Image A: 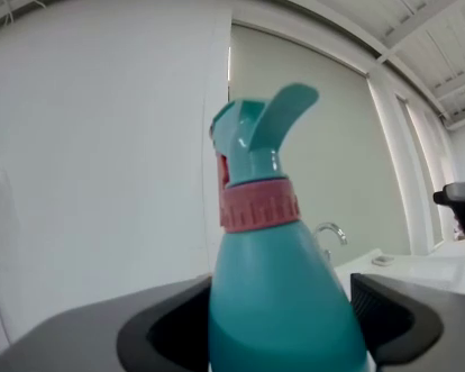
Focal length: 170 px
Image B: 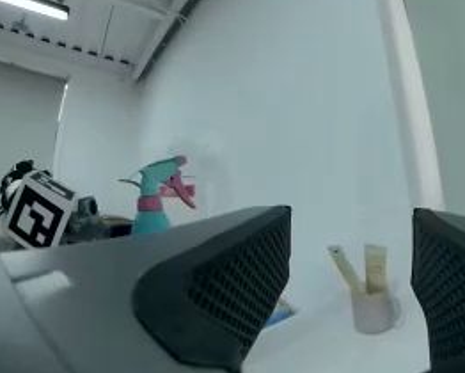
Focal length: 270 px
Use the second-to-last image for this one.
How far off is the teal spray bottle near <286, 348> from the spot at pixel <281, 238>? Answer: Approximately 4.2 centimeters.
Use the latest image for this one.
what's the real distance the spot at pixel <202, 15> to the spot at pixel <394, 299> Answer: Looks like 216.8 centimeters.
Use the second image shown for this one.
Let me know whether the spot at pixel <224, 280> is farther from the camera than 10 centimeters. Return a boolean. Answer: False
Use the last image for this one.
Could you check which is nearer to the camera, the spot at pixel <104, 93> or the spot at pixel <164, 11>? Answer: The spot at pixel <164, 11> is nearer the lens.
